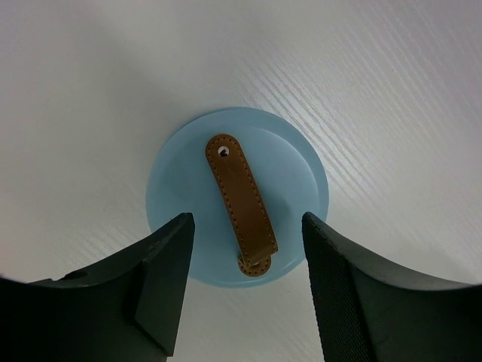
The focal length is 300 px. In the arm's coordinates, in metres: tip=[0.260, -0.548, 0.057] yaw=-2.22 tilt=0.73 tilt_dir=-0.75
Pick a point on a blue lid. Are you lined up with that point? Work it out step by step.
Blue lid: at (285, 164)
Going straight down, the gripper lands at: (246, 217)
Offset right in the picture ~ 0.024 m
Offset up in the picture ~ 0.027 m
Picture right, in the arm's axes = (cos(yaw), sin(yaw)) = (cos(-2.22), sin(-2.22)) = (-0.605, -0.797)
Picture up, in the arm's axes = (-sin(yaw), cos(yaw)) = (0.797, -0.605)
Move = offset right * picture right + offset up * picture up = 0.024 * (-0.605, -0.797) + 0.027 * (0.797, -0.605) = (0.007, -0.035) m
New position = tip + move = (0.260, -0.548) + (0.007, -0.035) = (0.267, -0.583) m
Distance to move = sqrt(0.007**2 + (-0.035)**2) = 0.036 m
Lined up (within 0.02 m)? 0.036 >= 0.02, so no
